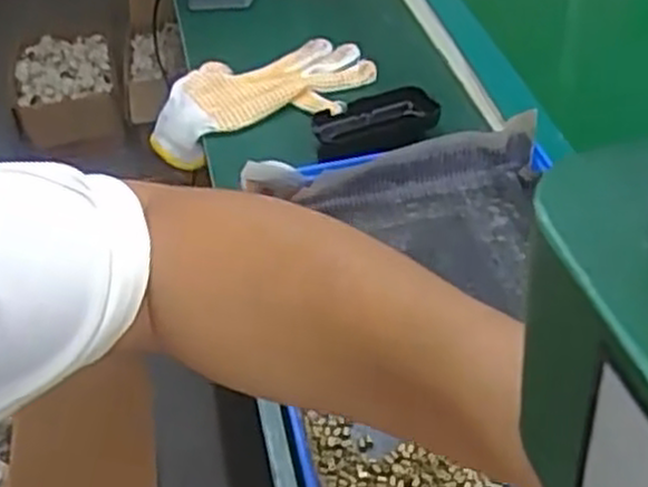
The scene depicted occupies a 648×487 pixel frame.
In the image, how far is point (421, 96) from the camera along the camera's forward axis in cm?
72.5

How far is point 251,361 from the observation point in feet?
1.082

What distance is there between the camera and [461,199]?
0.643 meters

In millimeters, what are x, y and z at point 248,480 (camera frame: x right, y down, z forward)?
(-114, 356, 1245)

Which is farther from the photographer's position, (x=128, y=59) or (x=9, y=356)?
(x=128, y=59)

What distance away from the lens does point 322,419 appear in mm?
489

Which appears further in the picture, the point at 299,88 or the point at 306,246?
the point at 299,88

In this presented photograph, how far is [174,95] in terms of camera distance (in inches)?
30.10

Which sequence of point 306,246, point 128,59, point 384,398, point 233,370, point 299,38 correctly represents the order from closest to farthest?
point 384,398 < point 306,246 < point 233,370 < point 299,38 < point 128,59

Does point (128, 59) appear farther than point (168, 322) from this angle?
Yes

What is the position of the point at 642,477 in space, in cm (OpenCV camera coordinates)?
(3.3, 2.4, 8.5)

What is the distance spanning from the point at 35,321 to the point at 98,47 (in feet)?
6.108

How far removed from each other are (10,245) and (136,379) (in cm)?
89.3

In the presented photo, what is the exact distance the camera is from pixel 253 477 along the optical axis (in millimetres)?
1244

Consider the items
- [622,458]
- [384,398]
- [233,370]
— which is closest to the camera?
[622,458]

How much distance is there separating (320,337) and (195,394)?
1.018m

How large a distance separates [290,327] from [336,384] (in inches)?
1.06

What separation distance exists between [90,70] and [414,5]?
1341mm

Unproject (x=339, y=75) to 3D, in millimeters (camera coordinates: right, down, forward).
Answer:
(15, -160, 787)

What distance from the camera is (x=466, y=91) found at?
78.5 centimetres

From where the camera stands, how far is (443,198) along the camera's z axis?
0.651 metres

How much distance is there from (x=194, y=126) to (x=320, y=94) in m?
0.120

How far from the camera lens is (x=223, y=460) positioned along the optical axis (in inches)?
49.14
